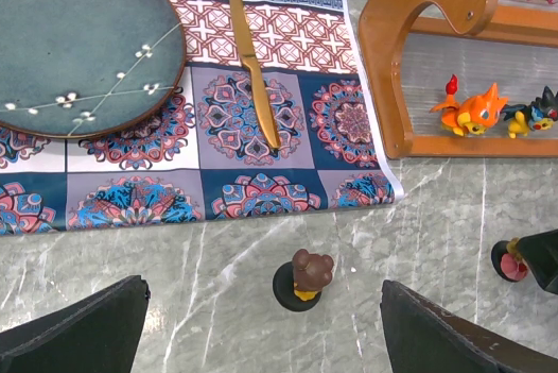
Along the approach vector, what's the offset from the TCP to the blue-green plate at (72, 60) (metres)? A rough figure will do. 0.29
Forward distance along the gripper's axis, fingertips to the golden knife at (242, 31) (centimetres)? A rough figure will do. 38
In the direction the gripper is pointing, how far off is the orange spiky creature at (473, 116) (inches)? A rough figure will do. 11
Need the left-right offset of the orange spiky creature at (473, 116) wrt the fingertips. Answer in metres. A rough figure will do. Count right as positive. +0.20
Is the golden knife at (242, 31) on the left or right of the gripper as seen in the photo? left
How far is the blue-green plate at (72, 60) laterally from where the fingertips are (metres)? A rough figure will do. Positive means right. -0.19
